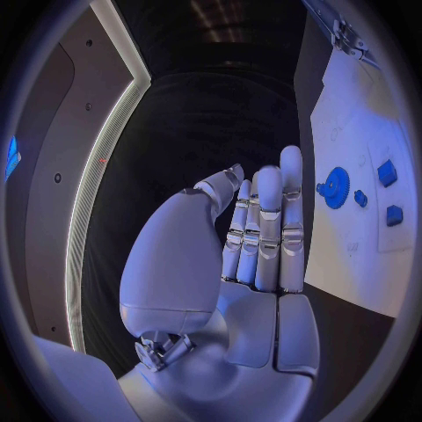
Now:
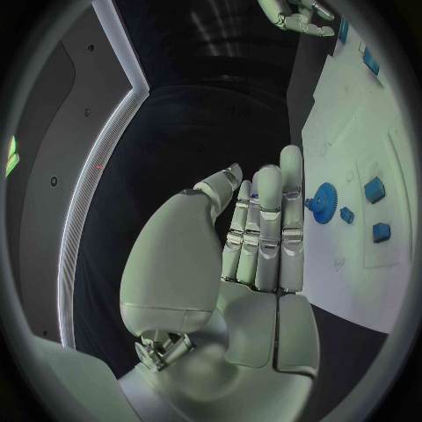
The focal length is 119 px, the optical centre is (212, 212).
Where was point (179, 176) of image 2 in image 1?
[185, 164]
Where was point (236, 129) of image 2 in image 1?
[241, 115]
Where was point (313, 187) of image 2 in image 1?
[324, 172]
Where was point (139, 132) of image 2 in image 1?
[142, 122]
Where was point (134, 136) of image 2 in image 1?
[136, 127]
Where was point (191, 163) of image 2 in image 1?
[196, 150]
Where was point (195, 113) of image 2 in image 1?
[199, 101]
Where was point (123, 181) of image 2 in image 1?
[127, 172]
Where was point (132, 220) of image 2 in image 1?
[137, 210]
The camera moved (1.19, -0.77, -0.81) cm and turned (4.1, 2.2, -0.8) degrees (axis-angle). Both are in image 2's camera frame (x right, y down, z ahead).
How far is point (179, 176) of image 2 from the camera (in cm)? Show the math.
Match in image 1: (185, 164)
Lens distortion: too large to triangulate
Depth ≈ 75.1 cm
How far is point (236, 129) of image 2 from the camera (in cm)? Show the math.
Match in image 1: (241, 115)
Lens distortion: too large to triangulate
Depth ≈ 73.0 cm
